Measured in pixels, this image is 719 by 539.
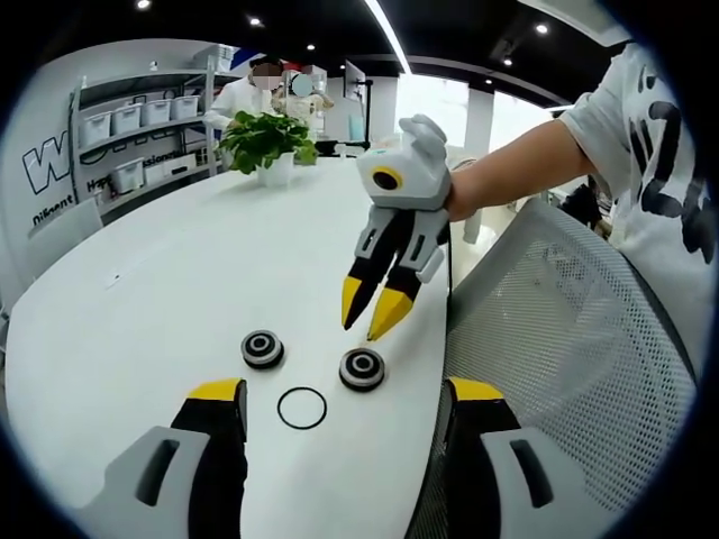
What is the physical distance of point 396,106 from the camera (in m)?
4.469

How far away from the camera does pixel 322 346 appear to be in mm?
247

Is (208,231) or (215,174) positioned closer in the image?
(208,231)

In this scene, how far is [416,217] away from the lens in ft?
0.695

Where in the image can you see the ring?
(301, 407)

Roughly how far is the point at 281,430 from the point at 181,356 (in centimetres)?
14.7

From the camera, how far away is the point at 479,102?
381.0cm

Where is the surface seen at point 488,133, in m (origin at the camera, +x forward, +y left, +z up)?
(4.093, -3.038, 3.202)

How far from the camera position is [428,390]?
0.206 metres

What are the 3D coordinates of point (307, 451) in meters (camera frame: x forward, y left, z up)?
(0.150, 0.038, -0.144)

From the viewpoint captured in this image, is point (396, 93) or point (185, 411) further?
point (396, 93)

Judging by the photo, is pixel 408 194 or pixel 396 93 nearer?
pixel 408 194

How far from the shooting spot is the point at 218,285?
12.52 inches

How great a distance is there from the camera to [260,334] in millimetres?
231

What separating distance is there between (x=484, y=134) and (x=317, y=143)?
4573 mm

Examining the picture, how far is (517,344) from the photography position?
0.193m

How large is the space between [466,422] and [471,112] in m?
5.999

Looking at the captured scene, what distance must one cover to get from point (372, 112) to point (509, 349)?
597.8cm
